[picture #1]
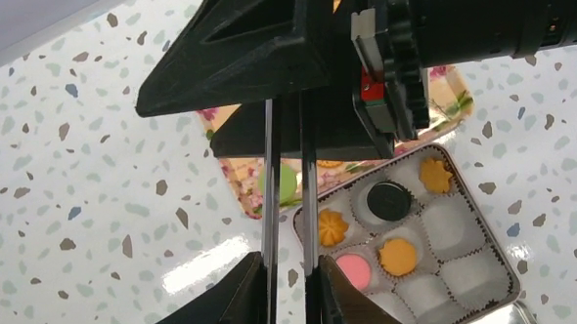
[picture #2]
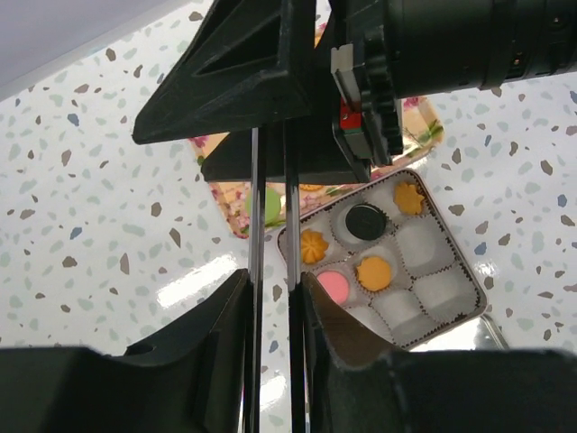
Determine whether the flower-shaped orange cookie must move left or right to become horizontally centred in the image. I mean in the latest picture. Left
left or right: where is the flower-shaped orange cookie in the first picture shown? Right
